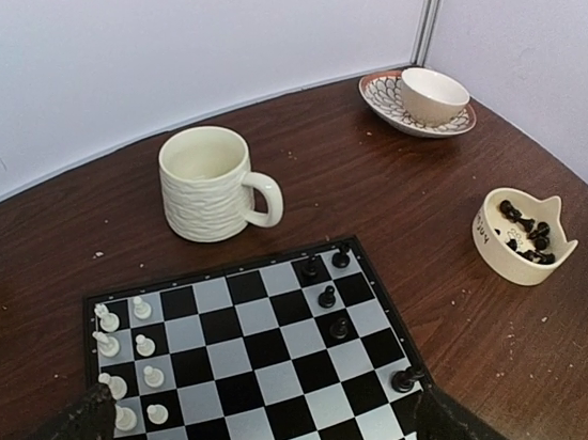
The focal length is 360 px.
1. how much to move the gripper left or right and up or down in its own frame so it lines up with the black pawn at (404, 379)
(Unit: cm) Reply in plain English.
The in-plane displacement from the gripper axis to the black pawn at (404, 379) amounts to 11 cm right and 13 cm down.
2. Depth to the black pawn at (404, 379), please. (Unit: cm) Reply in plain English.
The z-distance from the camera to the black pawn at (404, 379) is 25 cm.
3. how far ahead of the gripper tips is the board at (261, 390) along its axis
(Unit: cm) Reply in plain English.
To be level with the board, the gripper must still advance 12 cm.
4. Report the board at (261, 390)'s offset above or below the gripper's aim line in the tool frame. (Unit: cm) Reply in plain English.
In the gripper frame, the vertical correction needed to align with the board at (261, 390) is 14 cm down.
